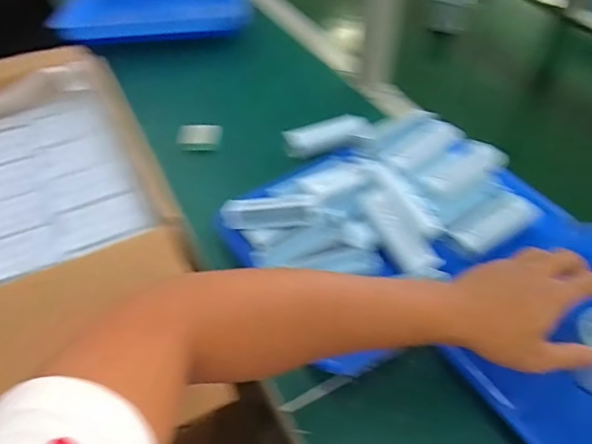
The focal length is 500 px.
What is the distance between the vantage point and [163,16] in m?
0.887

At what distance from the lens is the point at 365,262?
21.50 inches

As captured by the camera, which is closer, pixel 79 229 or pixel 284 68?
pixel 79 229

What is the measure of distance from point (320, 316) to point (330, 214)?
0.207 metres

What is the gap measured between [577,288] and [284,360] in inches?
9.71

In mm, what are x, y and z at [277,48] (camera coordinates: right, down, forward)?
(-33, -304, 881)

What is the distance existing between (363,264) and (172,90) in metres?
0.551

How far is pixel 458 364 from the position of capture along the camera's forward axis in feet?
1.581

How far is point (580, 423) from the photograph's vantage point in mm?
531

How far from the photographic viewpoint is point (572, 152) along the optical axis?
119.5 cm

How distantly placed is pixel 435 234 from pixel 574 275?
0.150m

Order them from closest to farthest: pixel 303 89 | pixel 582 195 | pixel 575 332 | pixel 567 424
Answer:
1. pixel 575 332
2. pixel 567 424
3. pixel 303 89
4. pixel 582 195

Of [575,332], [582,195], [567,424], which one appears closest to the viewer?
[575,332]

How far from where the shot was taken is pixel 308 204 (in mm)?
556

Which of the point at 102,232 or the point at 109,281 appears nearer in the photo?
the point at 109,281

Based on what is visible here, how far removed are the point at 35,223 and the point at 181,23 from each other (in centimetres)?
48.2

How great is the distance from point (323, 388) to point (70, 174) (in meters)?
0.397

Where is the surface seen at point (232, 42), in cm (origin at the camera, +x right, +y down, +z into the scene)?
(-11.3, -32.1, 89.4)

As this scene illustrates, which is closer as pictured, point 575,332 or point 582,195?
point 575,332

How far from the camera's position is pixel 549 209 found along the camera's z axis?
0.598m

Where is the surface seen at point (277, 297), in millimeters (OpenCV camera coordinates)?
(-13, 52, 349)

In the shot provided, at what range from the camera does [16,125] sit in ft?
2.120

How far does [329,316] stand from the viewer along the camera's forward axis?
0.360 metres
